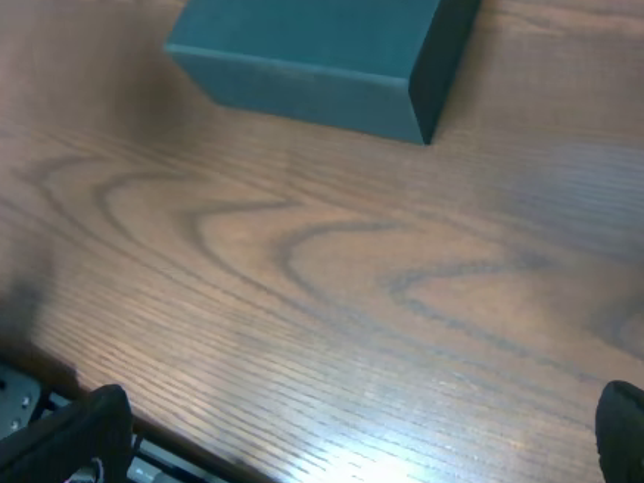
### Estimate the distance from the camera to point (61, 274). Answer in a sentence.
I'd say 46.4 cm.

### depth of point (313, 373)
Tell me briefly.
Close to 35.0 cm.

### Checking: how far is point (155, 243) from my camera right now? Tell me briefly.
Close to 43.5 cm.

